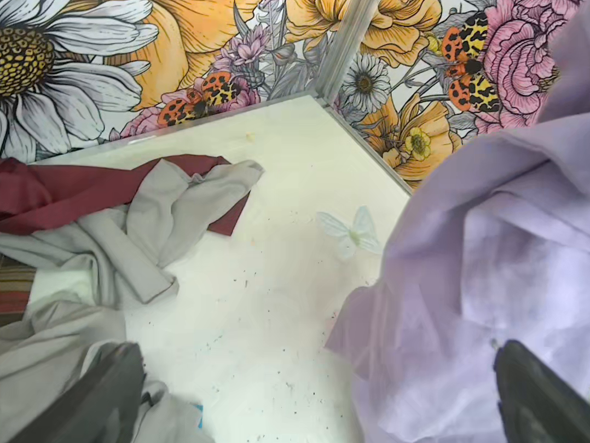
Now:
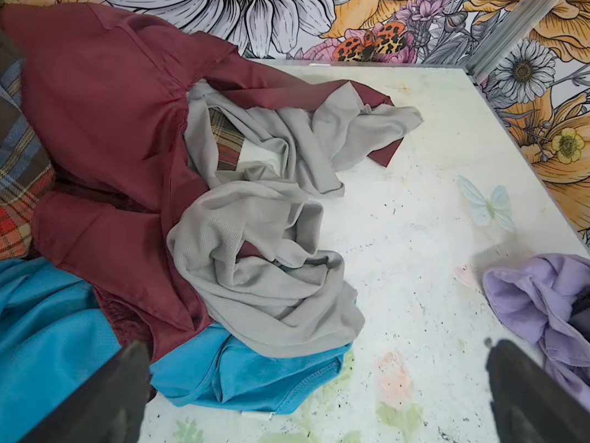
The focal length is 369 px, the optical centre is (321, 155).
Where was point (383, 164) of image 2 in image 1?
[228, 233]
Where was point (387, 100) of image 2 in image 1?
[219, 160]
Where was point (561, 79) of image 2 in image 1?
[396, 84]
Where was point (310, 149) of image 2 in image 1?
[122, 256]
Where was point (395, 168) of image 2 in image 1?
[243, 232]
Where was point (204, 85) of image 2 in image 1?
out of view
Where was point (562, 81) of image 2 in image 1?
[398, 86]
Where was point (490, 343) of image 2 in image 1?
[370, 390]
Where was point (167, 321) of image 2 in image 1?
out of view
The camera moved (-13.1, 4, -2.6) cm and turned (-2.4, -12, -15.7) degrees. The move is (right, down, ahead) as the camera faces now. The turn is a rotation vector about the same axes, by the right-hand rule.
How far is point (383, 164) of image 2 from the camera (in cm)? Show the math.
Match in image 1: (228, 233)
Lens distortion: small
Without the rotation = (228, 233) rotated by (2.4, 12, 15.7) degrees = (292, 198)
Parallax in x = 292 - 383 = -91 px
Pixels from centre = 292 - 321 = -29 px
Depth = (focal length * move right - pixels from centre * move ahead) / parallax = (369 * (-13.1) - (-29) * (-2.6)) / (-91) = (-4833.9 - 75.4) / (-91) = -4909.3 / (-91) = 53.9 cm
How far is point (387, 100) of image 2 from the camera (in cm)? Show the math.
Match in image 1: (219, 160)
Lens distortion: small
Without the rotation = (219, 160) rotated by (2.4, 12, 15.7) degrees = (302, 128)
Parallax in x = 302 - 387 = -85 px
Pixels from centre = 302 - 321 = -19 px
Depth = (focal length * move right - pixels from centre * move ahead) / parallax = (369 * (-13.1) - (-19) * (-2.6)) / (-85) = (-4833.9 - 49.4) / (-85) = -4883.3 / (-85) = 57.5 cm
